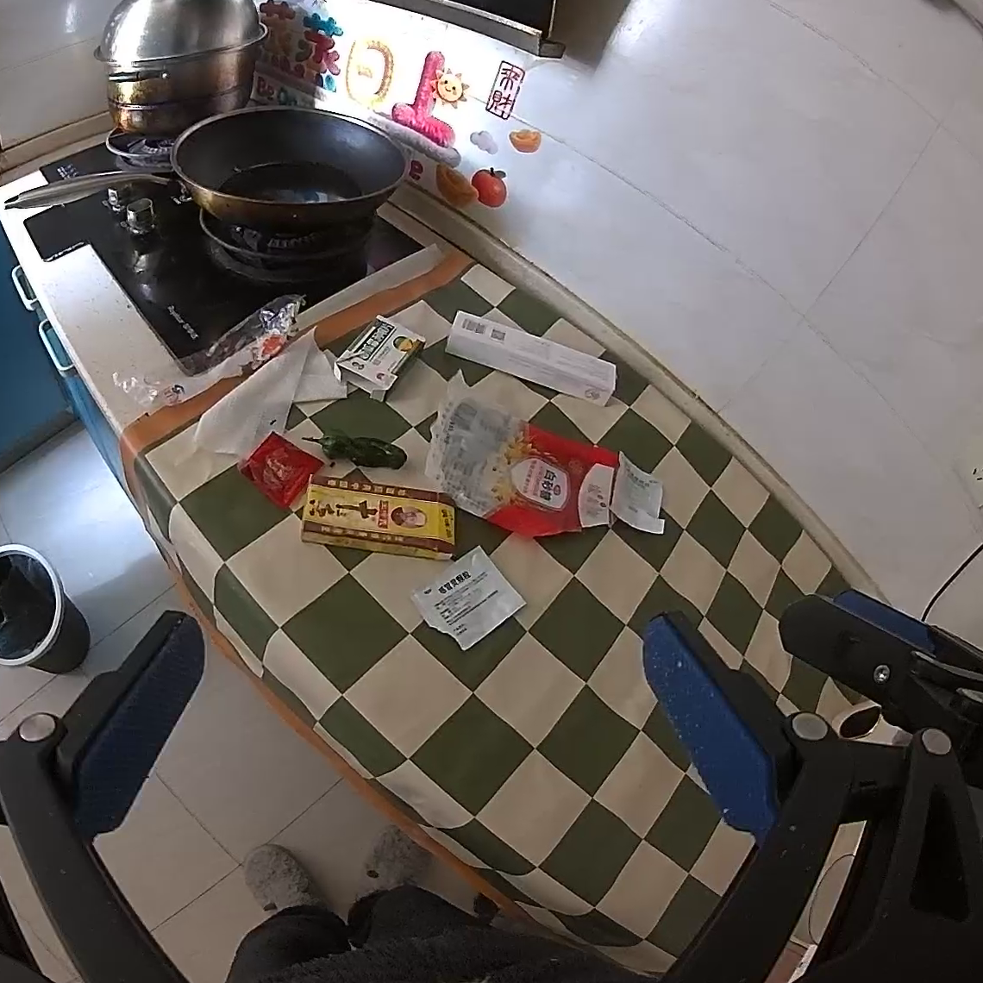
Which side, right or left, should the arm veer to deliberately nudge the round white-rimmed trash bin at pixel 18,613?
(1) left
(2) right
1
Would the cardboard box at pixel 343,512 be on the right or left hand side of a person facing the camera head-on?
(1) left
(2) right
2
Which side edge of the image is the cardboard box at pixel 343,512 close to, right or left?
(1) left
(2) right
1
